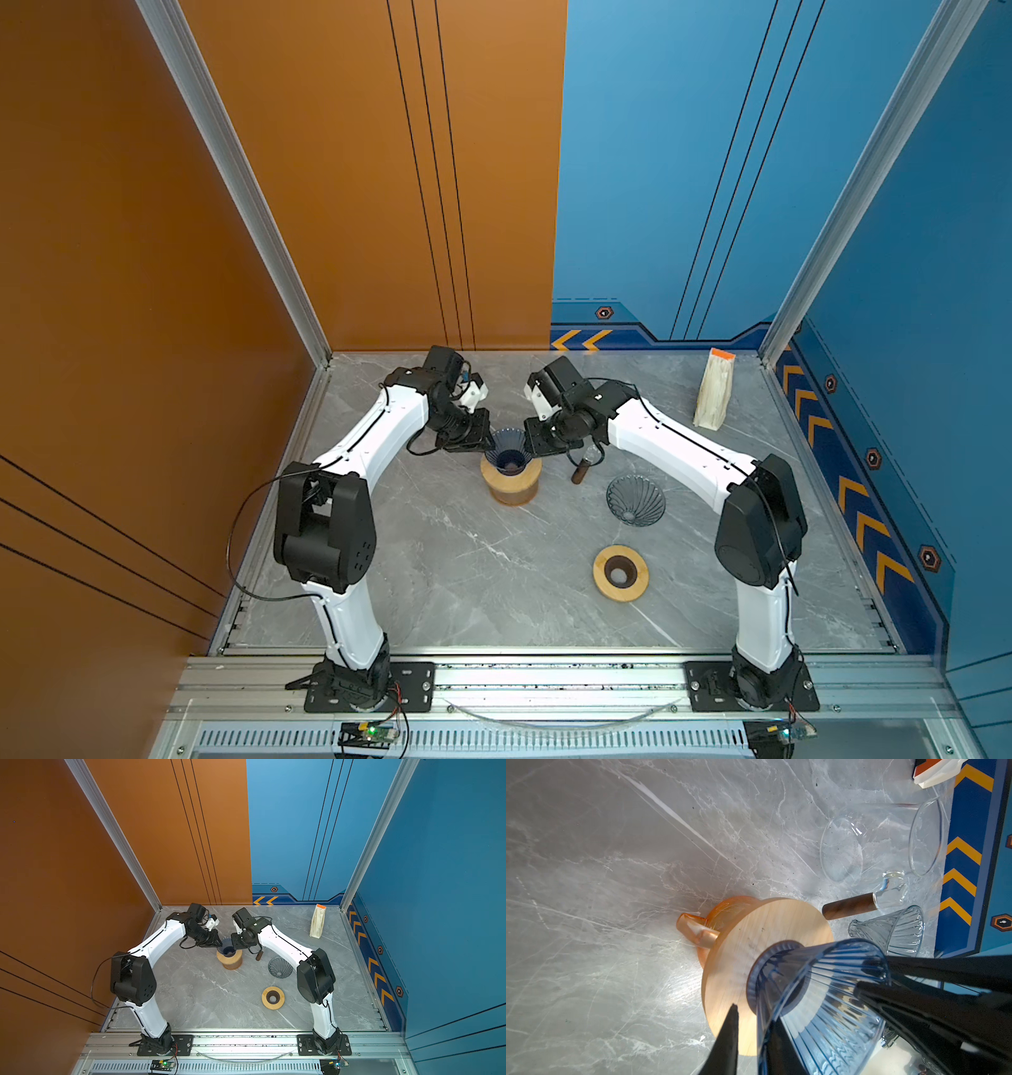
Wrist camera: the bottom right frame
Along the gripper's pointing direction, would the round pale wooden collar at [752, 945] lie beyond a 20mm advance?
yes
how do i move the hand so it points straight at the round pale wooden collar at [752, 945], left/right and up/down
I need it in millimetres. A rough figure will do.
right: 1mm / up: 16mm
